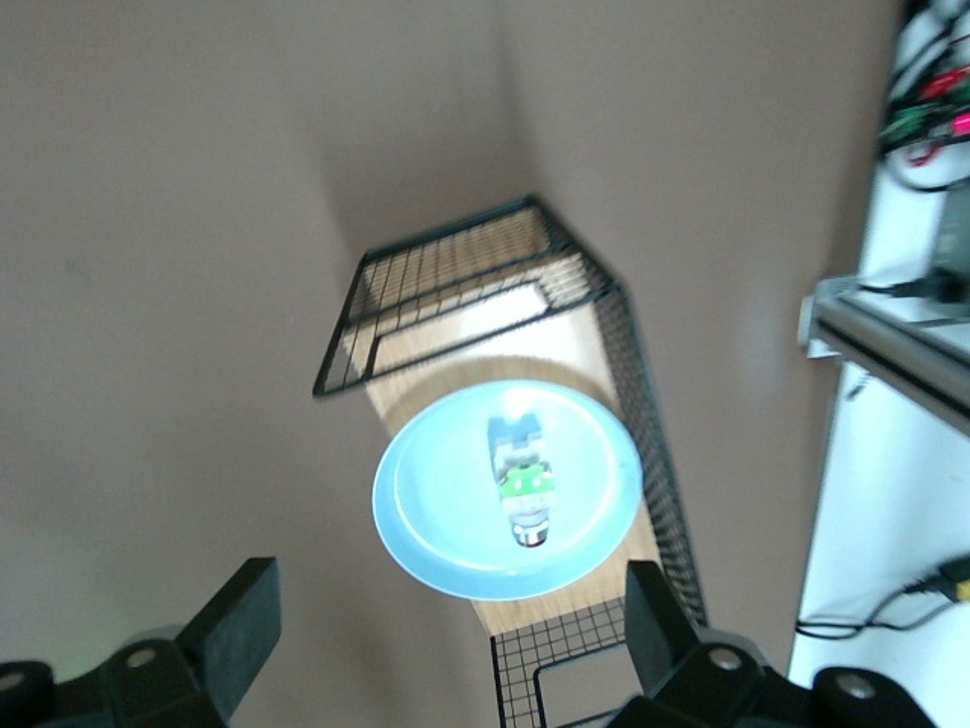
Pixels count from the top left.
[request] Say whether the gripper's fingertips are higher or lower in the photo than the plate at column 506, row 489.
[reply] lower
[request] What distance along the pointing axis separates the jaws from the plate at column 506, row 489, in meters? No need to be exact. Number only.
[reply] 0.22
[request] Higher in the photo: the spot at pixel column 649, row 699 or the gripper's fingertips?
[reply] the gripper's fingertips
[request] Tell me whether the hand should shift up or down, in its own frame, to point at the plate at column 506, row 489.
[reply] down
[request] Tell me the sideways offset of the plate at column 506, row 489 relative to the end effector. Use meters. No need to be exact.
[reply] right: 0.02
